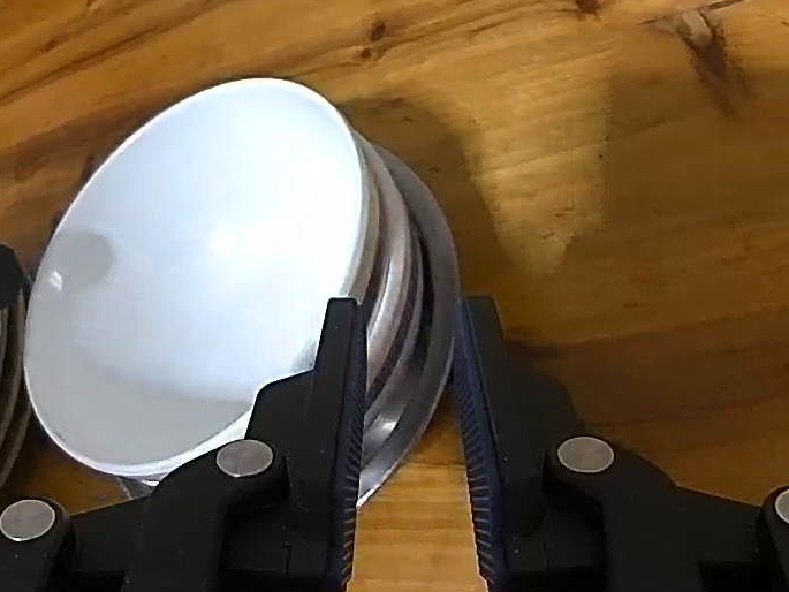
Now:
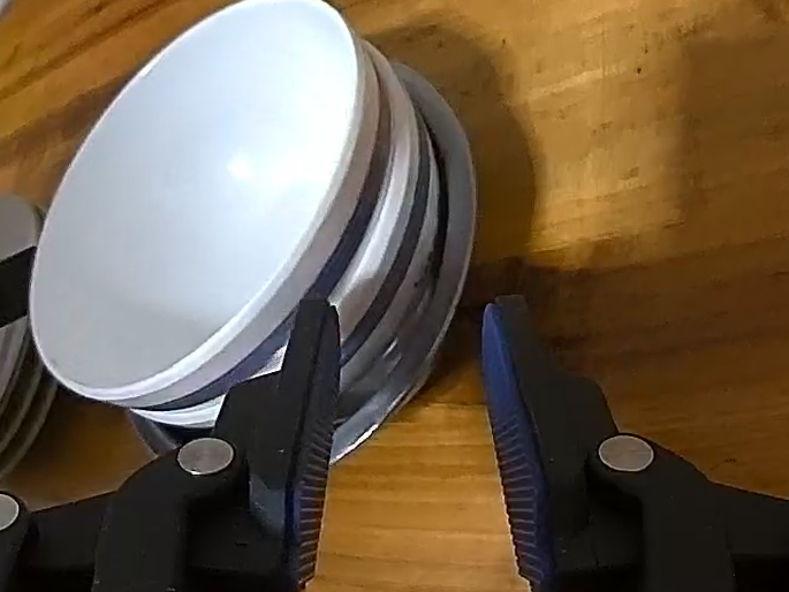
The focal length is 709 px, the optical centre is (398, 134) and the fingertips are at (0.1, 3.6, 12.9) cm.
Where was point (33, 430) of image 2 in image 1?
[1, 476]
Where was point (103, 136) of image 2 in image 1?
[89, 206]
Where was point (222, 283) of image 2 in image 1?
[220, 373]
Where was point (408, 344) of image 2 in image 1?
[403, 414]
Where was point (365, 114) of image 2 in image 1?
[370, 217]
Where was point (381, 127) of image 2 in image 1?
[381, 225]
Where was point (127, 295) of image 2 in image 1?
[122, 373]
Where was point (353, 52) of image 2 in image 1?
[354, 151]
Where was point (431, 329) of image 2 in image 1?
[423, 401]
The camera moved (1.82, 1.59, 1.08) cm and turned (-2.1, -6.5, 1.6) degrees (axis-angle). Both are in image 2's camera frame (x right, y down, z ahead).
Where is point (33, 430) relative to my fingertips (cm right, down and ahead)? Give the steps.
Match in image 1: (1, 476)
Lens distortion: too large to triangulate
Depth ≈ 25.3 cm
Right of the camera ≈ -15.5 cm
Down from the camera ≈ 12.5 cm
Offset = (right, down, depth) − fingertips = (-15.5, 12.5, 25.3) − (0.1, 3.6, 12.9) = (-15.6, 8.9, 12.4) cm
Between the fingers? no
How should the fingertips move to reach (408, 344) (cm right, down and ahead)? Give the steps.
Match in image 1: (403, 414)
Lens distortion: small
Without the rotation = (403, 414) rotated by (2.1, 6.5, -1.6) degrees = (491, 385)
Disparity in x = 491 − 408 = 83 px
Pixels from centre = 491 − 398 = 93 px
Depth = (focal length × move right − pixels from centre × move ahead) ÷ disparity = (709 × 1.82 − 93 × 1.08) ÷ 83 = (1290.38 − 100.44) ÷ 83 = 1189.94 ÷ 83 = 14.3 cm
Right of the camera ≈ 0.2 cm
Down from the camera ≈ 4.4 cm
Offset = (right, down, depth) − fingertips = (0.2, 4.4, 14.3) − (0.1, 3.6, 12.9) = (0.1, 0.8, 1.4) cm
Between the fingers? maybe
